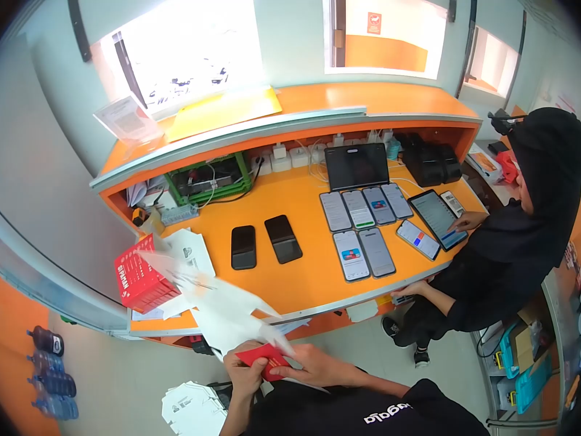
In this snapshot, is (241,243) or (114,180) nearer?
(114,180)

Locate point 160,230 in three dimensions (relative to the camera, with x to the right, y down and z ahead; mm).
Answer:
(-487, 46, 733)

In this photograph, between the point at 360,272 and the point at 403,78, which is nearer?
the point at 360,272

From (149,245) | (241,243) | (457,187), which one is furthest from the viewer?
(457,187)

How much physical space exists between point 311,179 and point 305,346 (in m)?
0.645

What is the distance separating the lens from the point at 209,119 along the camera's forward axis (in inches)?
24.35

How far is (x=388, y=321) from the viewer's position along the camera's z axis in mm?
1234

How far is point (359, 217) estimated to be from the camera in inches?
28.61

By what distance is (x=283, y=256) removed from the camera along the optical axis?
2.196 feet

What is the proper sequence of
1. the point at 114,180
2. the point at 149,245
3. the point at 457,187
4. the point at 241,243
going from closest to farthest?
1. the point at 114,180
2. the point at 149,245
3. the point at 241,243
4. the point at 457,187

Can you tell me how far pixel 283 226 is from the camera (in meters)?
0.728

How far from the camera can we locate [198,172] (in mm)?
775

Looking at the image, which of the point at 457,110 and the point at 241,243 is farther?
the point at 457,110

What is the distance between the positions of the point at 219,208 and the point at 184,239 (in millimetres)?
171

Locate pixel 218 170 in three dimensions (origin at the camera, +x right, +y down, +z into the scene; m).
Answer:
(-0.253, -0.167, 0.746)

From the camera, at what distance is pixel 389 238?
2.196 ft

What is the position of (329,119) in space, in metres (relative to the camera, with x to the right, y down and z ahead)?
(0.105, -0.269, 0.561)

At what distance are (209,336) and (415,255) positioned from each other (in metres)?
0.624

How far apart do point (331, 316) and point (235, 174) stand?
892 mm

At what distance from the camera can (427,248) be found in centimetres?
63.0

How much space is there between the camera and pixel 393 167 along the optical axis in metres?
0.866

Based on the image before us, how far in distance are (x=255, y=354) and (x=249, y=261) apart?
0.406 meters

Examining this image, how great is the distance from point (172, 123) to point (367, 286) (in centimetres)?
80.6
